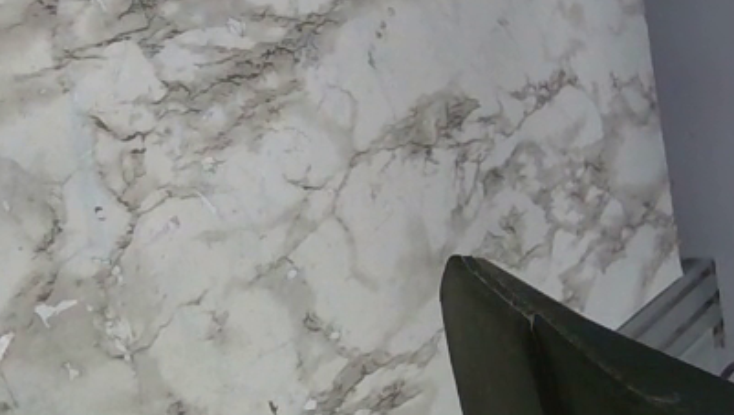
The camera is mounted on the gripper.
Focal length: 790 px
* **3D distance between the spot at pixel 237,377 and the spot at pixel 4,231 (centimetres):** 13.3
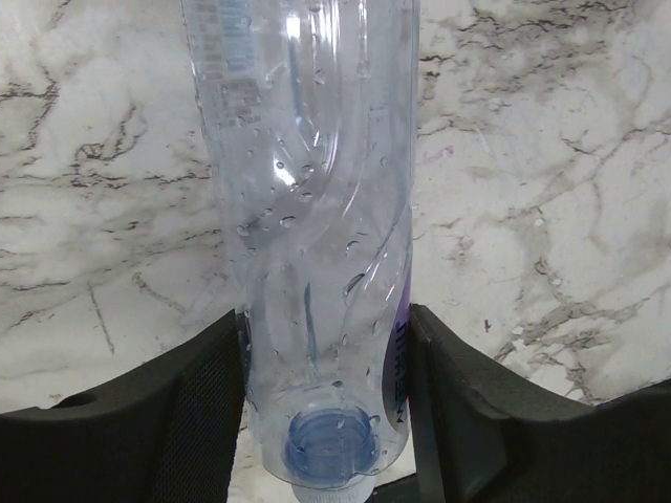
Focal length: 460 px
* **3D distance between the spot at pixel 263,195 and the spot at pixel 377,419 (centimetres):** 7.0
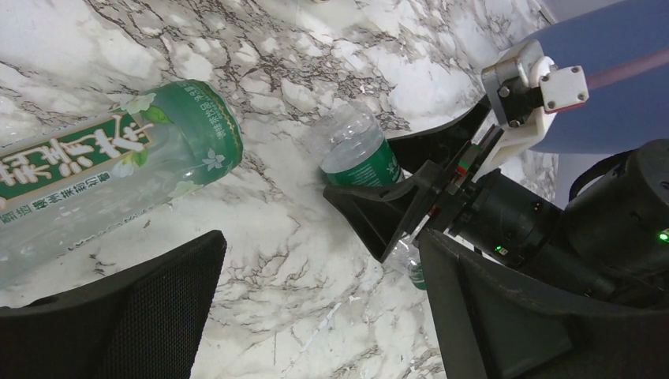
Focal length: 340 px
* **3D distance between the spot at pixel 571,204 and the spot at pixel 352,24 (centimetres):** 26.1
